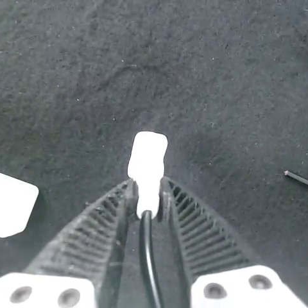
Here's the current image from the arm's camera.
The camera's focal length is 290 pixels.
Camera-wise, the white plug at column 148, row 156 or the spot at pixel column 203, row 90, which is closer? the white plug at column 148, row 156
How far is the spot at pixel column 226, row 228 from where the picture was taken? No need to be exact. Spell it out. ten centimetres
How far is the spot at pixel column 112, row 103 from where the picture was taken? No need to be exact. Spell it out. eighteen centimetres
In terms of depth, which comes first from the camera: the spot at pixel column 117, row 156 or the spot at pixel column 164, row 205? the spot at pixel column 164, row 205
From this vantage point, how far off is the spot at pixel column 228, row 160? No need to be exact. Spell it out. eighteen centimetres
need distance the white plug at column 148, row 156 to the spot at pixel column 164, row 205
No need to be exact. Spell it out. three centimetres
